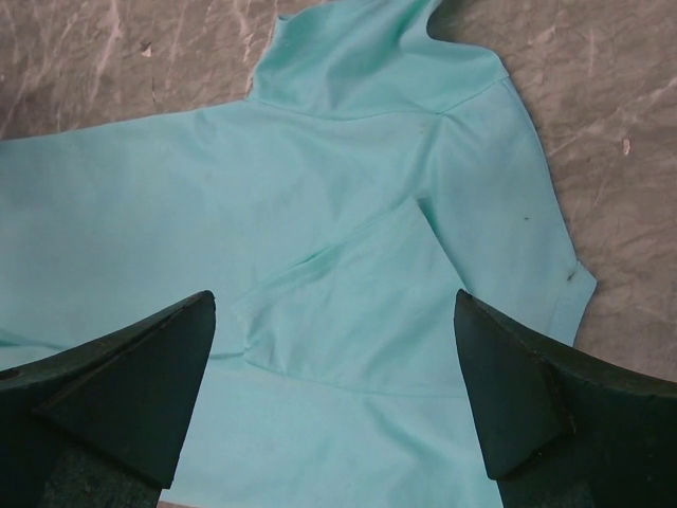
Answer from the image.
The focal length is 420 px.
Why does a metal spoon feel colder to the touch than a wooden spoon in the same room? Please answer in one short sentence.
Metal conducts heat away from the hand faster than wood does.
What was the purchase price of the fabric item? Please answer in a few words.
The photo cannot show that.
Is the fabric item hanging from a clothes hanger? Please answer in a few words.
No, it is not.
Checking: how far is point <248, 312> from my camera right now? Answer in inches. No need to be exact. Leave out the unit.
13
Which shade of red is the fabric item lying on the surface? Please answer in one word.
Turquoise.
Estimate the distance from the camera to the folded-in sleeve at <349, 307>. Answer in inches. No need to be exact. Leave out the unit.
12
Tell me the distance from the camera to the collar at <349, 53>. Answer in inches. No need to be exact. Leave out the unit.
12
